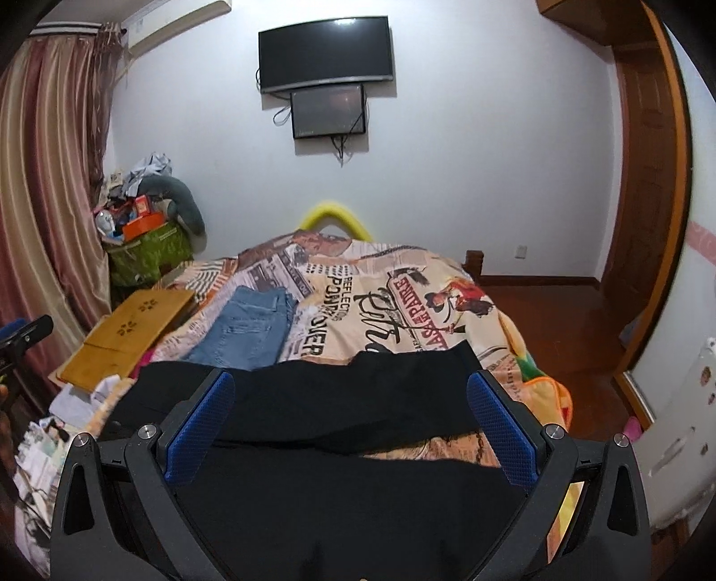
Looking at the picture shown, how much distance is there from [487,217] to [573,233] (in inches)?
30.04

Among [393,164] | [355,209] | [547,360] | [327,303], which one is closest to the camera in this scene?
[327,303]

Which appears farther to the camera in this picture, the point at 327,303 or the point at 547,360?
the point at 547,360

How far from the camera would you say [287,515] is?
213 millimetres

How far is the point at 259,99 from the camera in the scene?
1226 millimetres

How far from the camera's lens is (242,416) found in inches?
13.15

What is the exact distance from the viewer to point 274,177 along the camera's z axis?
1473 mm

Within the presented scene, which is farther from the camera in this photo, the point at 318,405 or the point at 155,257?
the point at 155,257

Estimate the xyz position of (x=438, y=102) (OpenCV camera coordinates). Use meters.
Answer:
(0.481, -1.070, 1.183)

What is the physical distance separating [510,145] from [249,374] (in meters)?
1.725

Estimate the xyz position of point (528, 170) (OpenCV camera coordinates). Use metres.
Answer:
(1.094, -0.782, 1.313)

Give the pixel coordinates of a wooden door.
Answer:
(644,223)

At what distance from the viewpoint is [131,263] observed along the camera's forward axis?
129.4cm

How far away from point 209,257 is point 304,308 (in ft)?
4.703

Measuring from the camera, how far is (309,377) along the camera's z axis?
0.408m

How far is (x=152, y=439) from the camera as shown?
0.062m

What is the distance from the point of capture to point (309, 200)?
60.66 inches

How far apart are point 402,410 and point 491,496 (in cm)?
16.9
